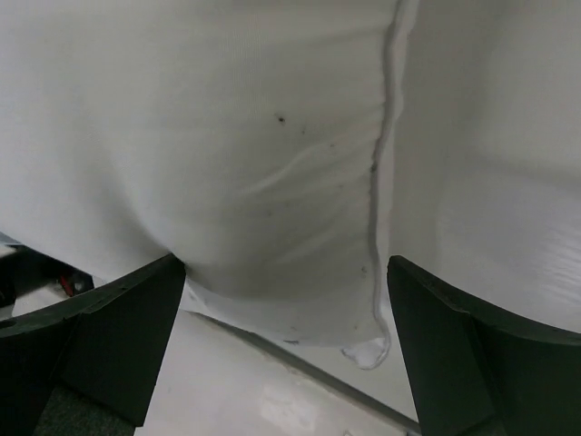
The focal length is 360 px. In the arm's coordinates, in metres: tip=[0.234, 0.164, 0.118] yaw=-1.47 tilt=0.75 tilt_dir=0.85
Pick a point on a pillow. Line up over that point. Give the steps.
Pillow: at (228, 136)
Going straight down, the gripper lands at: (284, 260)
Error right in the image ≈ -0.009 m
Error up in the image ≈ 0.053 m
Image right, in the arm's axes = (cos(yaw), sin(yaw)) = (cos(-1.47), sin(-1.47)) = (0.101, -0.995)
Image up, in the arm's axes = (-sin(yaw), cos(yaw)) = (0.995, 0.101)
Move = error right × image right + error up × image up = -0.009 × (0.101, -0.995) + 0.053 × (0.995, 0.101) = (0.052, 0.014) m
Target = tip + move = (0.234, 0.164) + (0.052, 0.014) = (0.286, 0.178) m
Length of the move = √(0.052² + 0.014²) = 0.054 m
Lined up to begin with (within 0.02 m)? 0.054 ≥ 0.02, so no
